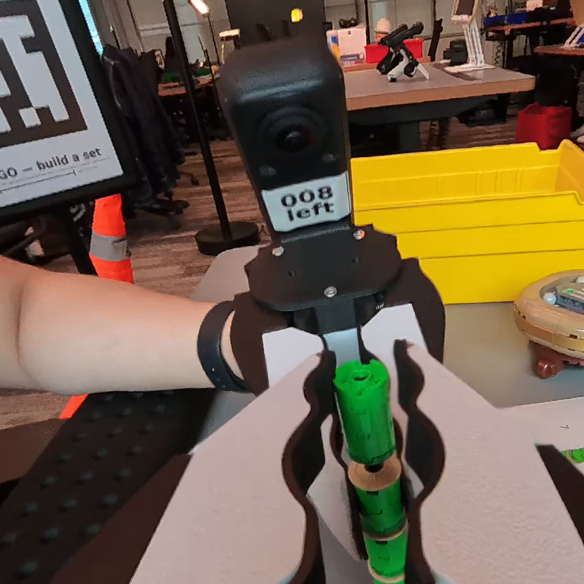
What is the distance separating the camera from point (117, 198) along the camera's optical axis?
51.10 inches

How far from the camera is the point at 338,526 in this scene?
152mm

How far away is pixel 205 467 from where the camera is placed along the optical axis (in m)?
0.090

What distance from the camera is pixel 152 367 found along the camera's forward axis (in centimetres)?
36.0

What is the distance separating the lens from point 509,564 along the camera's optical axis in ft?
0.202

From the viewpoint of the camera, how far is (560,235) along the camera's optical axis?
0.415 metres

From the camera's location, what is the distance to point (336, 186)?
0.772 ft

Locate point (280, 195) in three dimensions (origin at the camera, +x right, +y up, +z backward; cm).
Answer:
(-0.2, 4.0, -23.6)

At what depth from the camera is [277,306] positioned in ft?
0.734

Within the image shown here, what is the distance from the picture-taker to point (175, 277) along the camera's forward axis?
282.7 cm
